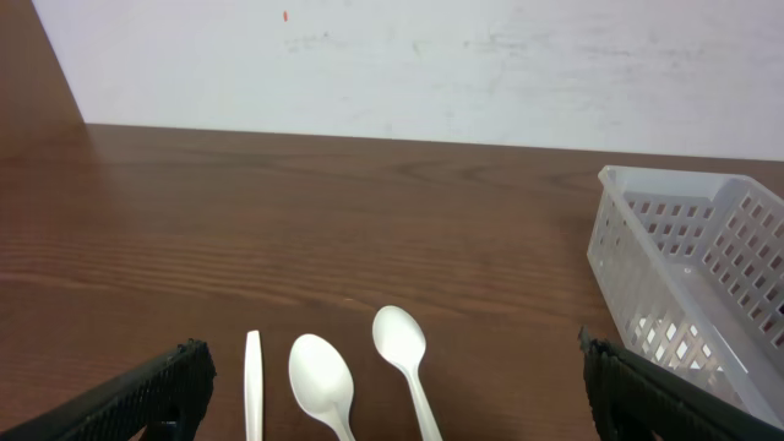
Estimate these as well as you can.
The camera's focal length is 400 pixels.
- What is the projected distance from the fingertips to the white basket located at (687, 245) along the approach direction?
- 23.7 cm.
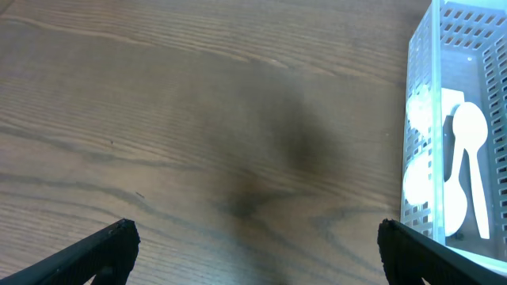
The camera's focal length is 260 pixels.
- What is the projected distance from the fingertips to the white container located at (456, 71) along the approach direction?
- 31.2 cm.
